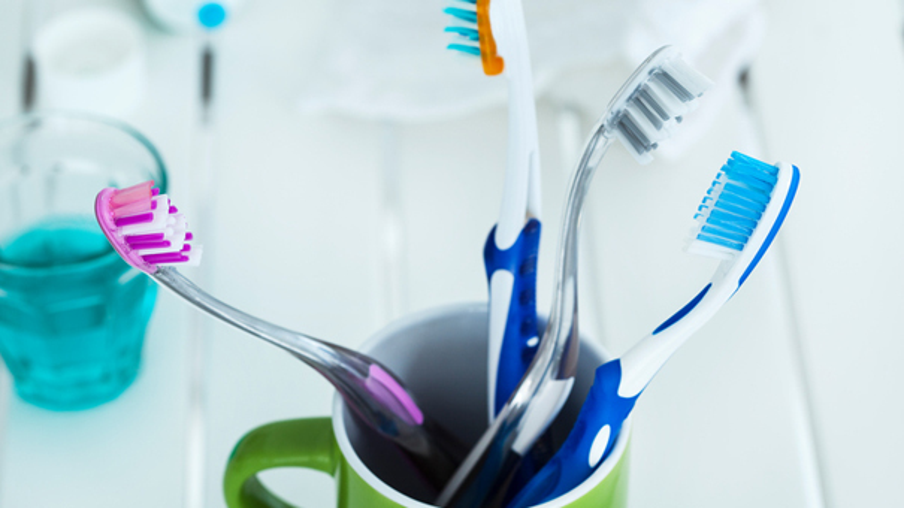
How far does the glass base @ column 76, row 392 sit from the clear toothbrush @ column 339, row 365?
approx. 17.0 cm
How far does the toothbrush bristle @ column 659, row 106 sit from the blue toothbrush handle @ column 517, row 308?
approx. 8.0 cm
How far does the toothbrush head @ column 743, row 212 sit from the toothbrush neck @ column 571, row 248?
approx. 5.2 cm
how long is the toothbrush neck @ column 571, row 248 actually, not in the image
approx. 6.4 cm
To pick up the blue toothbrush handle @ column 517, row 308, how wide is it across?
approx. 1.3 cm
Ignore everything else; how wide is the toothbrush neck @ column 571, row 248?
approx. 0.5 cm
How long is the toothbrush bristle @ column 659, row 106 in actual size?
approx. 2.8 cm
